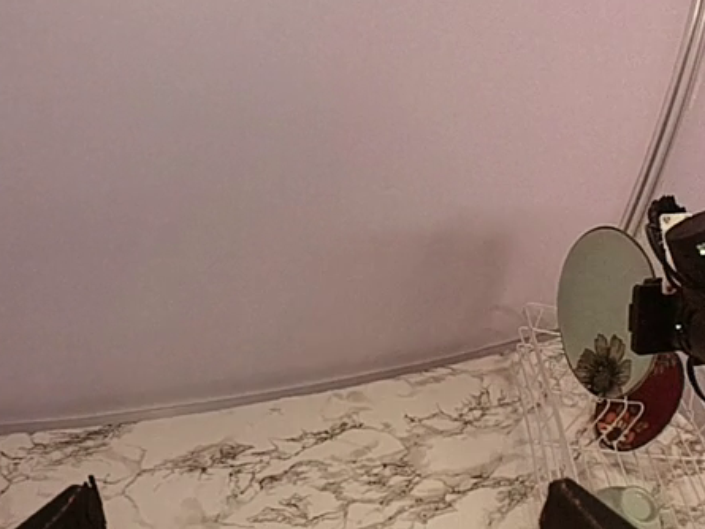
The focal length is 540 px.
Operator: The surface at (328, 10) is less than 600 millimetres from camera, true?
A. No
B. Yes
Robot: B
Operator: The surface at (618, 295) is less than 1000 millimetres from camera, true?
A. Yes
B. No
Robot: A
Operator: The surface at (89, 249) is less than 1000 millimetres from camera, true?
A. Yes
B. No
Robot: A
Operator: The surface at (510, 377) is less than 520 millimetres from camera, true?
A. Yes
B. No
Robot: B
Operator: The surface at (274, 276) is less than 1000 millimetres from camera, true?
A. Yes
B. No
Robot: A
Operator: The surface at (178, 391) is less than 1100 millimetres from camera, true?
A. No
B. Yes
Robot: B
